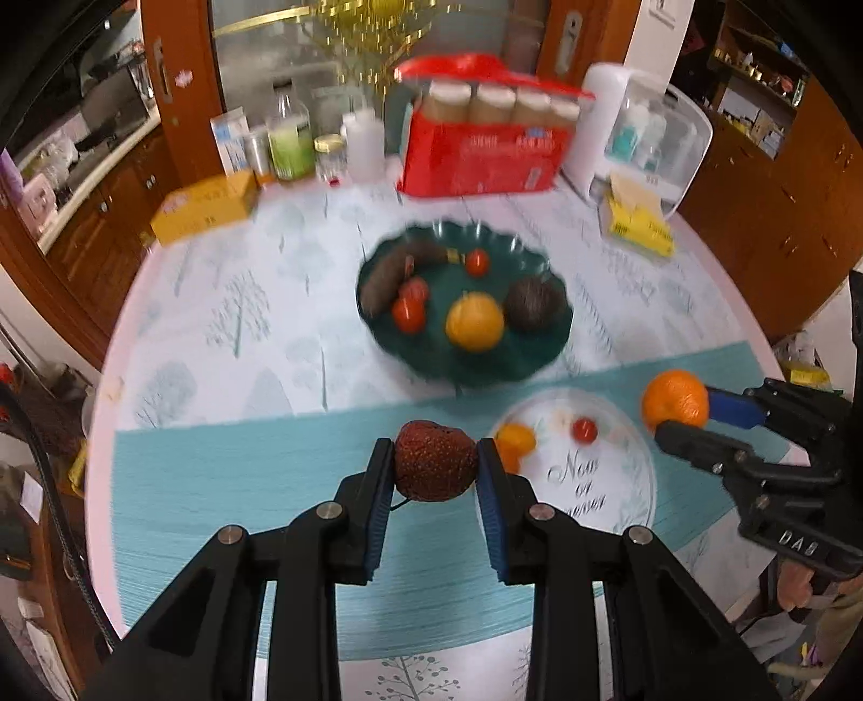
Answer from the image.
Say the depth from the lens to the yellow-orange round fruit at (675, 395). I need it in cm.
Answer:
About 13.5 cm from the camera.
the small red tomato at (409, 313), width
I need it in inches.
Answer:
It's about 1.3 in across.
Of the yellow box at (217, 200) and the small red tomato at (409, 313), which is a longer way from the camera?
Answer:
That's the yellow box.
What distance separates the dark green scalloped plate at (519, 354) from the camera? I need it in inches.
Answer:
Depth: 13.3 in.
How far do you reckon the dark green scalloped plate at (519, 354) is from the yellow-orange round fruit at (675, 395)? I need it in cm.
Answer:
It comes to 20.7 cm.
